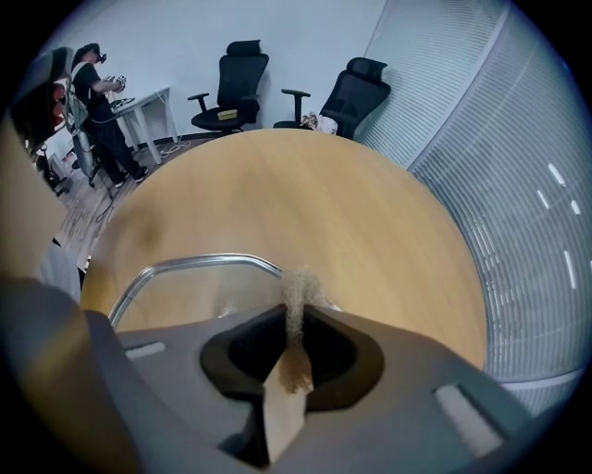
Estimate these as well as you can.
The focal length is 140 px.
What is the range offset of the point at (181, 134) behind the point at (358, 164)? -> 952mm
Estimate the real-world distance between the point at (259, 284) and the point at (354, 237). -> 149mm
At what distance from the camera does the point at (325, 169) appear? -> 268mm
For the point at (259, 284) and the point at (354, 237), which is farther from the camera? -> the point at (354, 237)
What depth does the camera see the point at (206, 266) at? -> 138mm
